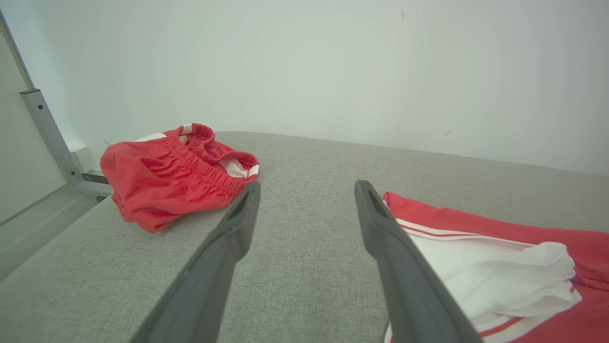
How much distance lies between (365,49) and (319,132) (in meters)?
0.23

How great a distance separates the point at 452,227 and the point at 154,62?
776 millimetres

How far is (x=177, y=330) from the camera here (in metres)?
0.05

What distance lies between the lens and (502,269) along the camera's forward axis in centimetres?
18.6

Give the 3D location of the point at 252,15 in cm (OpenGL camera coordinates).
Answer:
(-12.5, 38.8, -52.7)

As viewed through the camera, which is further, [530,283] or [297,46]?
[297,46]

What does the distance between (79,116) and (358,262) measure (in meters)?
1.00

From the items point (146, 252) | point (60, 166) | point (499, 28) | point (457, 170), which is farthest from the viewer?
point (60, 166)

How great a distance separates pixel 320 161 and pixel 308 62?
0.32m

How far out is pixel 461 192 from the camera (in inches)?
12.59

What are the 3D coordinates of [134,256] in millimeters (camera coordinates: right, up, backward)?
(-170, -74, -222)

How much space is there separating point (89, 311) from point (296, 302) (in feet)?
0.56

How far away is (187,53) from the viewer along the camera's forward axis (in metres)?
0.59

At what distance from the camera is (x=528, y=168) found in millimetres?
421

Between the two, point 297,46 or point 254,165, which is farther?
point 297,46

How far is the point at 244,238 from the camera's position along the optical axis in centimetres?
8.7

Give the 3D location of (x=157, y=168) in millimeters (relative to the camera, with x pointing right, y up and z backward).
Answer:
(-167, 16, -256)

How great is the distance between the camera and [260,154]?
0.40 meters

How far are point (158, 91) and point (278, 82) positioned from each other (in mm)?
360

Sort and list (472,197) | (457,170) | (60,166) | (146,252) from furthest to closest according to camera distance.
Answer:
(60,166) > (457,170) > (472,197) > (146,252)

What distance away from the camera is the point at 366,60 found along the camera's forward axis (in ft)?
1.77

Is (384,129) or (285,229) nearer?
(285,229)

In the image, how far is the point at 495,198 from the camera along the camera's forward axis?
31.4 centimetres
